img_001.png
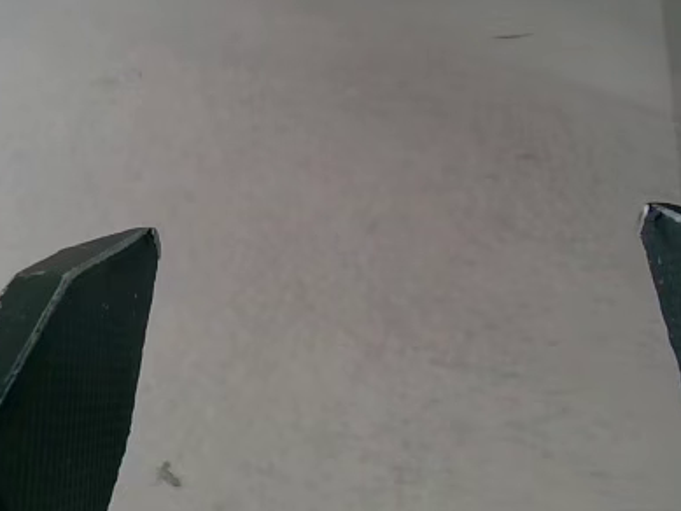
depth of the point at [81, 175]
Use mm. ~285 mm
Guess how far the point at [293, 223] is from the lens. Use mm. ~274 mm
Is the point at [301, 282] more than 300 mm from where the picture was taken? no
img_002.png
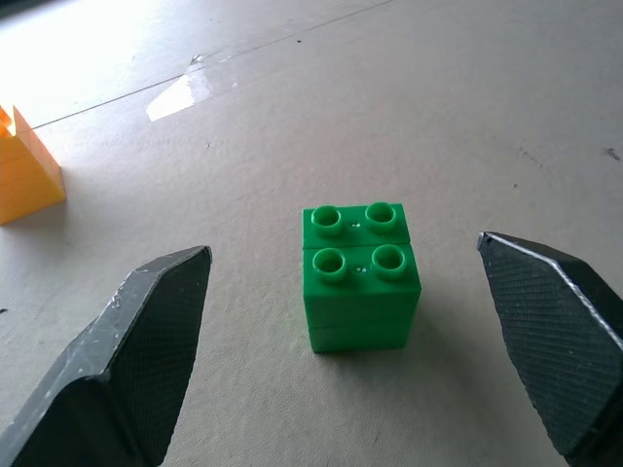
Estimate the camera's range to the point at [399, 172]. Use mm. ~182 mm
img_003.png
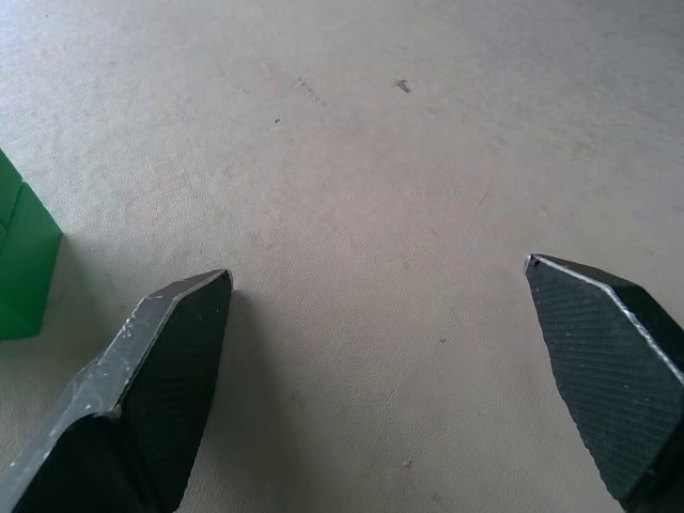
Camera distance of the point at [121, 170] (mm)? ~125 mm
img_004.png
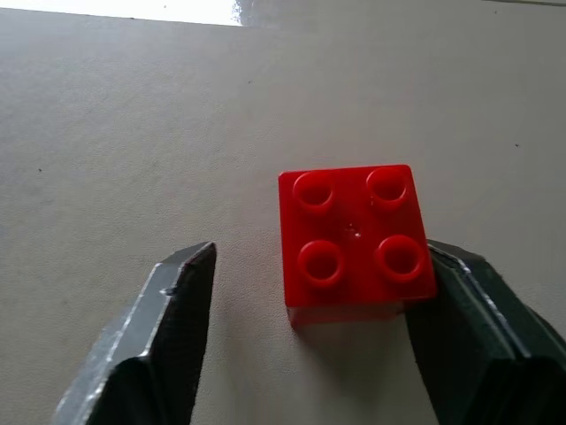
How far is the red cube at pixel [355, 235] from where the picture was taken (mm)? ~81 mm
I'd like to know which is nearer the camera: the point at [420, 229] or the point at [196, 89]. the point at [420, 229]
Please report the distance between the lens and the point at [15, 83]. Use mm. ~149 mm
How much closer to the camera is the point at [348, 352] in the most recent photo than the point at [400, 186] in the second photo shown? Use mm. 79 mm
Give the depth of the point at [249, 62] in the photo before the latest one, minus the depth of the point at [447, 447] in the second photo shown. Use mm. 55 mm
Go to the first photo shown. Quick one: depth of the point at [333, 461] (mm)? ~212 mm
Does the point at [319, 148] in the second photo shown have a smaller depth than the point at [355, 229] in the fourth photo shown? no
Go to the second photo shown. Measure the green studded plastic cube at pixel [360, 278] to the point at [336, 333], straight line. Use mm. ~25 mm
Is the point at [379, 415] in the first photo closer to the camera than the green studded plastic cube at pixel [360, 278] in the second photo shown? no
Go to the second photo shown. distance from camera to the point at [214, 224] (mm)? ~177 mm
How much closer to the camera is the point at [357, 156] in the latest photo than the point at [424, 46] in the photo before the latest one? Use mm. 54 mm
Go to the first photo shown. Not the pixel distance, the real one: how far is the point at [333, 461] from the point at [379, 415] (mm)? ~21 mm
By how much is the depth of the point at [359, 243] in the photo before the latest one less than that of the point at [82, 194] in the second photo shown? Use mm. 87 mm
